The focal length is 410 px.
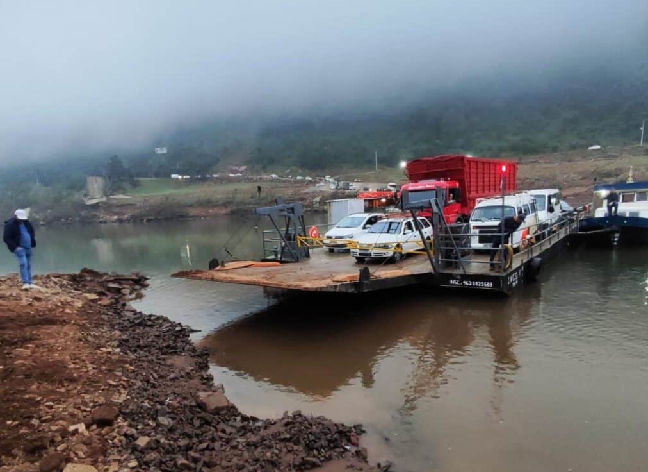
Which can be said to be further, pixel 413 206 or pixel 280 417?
pixel 413 206

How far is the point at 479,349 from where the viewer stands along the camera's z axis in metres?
9.20

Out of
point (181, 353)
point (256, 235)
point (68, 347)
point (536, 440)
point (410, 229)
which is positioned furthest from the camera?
point (256, 235)

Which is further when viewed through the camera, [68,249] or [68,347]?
[68,249]

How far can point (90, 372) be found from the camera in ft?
21.8

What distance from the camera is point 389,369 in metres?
8.51

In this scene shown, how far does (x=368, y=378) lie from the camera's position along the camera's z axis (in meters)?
8.17

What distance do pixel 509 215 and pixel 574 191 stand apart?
3673cm

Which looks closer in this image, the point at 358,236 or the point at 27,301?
the point at 27,301

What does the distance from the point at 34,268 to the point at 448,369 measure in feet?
80.8

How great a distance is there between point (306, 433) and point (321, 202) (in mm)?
53875

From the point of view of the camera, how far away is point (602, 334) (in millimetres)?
9464

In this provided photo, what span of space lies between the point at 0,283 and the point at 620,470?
53.1 ft

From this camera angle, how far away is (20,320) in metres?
8.07

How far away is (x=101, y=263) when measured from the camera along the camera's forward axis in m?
25.3

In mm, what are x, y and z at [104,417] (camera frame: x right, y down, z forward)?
(-2784, 2297, 5228)

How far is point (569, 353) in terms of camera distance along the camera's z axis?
8.61 m

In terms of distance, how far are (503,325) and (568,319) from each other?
66.9 inches

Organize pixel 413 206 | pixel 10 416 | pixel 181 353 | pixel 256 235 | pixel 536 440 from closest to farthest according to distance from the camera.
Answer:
pixel 10 416
pixel 536 440
pixel 181 353
pixel 413 206
pixel 256 235

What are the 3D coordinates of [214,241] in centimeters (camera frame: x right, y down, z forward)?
(-873, 44, 3296)

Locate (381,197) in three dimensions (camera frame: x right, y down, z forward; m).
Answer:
(3.48, -2.31, 24.99)

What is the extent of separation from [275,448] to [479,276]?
8298 millimetres

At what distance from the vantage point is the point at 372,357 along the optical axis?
9089mm
